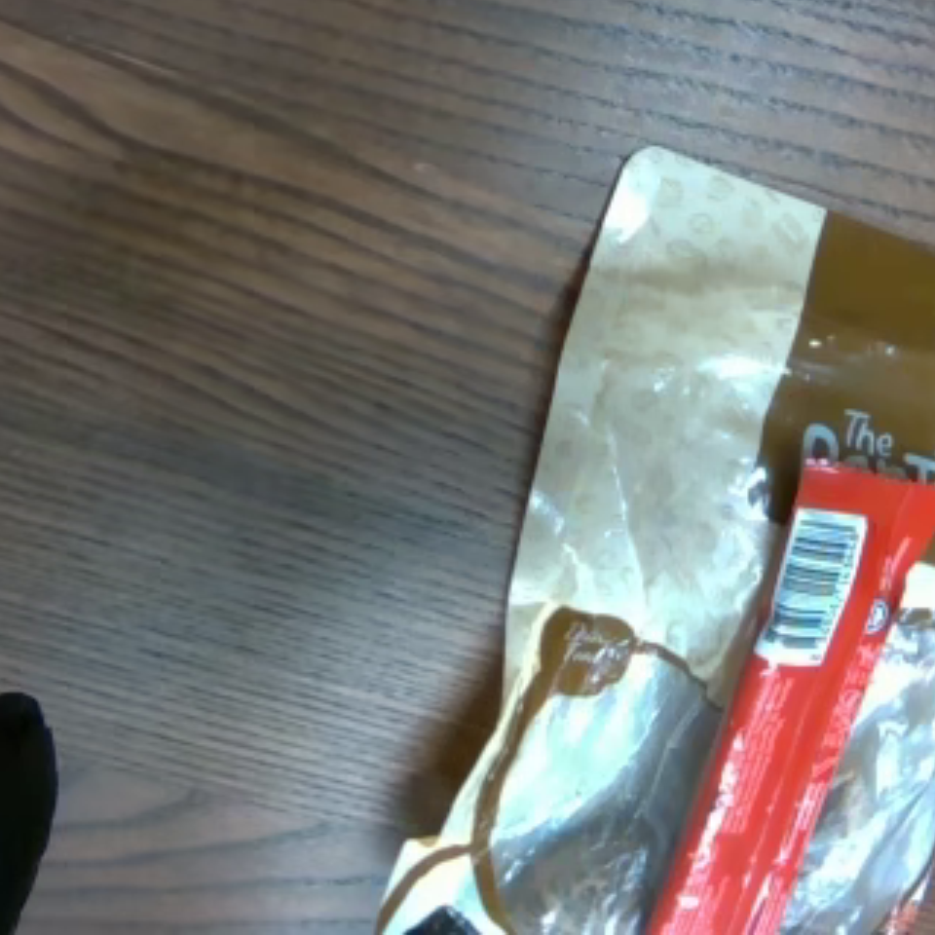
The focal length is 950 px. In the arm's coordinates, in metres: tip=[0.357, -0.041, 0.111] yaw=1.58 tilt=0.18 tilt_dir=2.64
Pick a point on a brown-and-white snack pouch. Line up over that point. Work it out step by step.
Brown-and-white snack pouch: at (784, 337)
Spot straight below the gripper: (488, 403)
Error right in the picture: about 0.061 m
Error up in the picture: about 0.016 m
Picture right, in the arm's axes = (cos(yaw), sin(yaw)) = (cos(1.58), sin(1.58)) = (-0.009, 1.000)
Picture up, in the arm's axes = (-sin(yaw), cos(yaw)) = (-1.000, -0.009)
Move = error right * picture right + error up * picture up = 0.061 * (-0.009, 1.000) + 0.016 * (-1.000, -0.009) = (-0.017, 0.061) m
Goal = tip + move = (0.357, -0.041) + (-0.017, 0.061) = (0.340, 0.020) m
Length of the move = sqrt((-0.017)^2 + 0.061^2) = 0.063 m
Lined up already (within 0.02 m)? 0.063 >= 0.02, so no
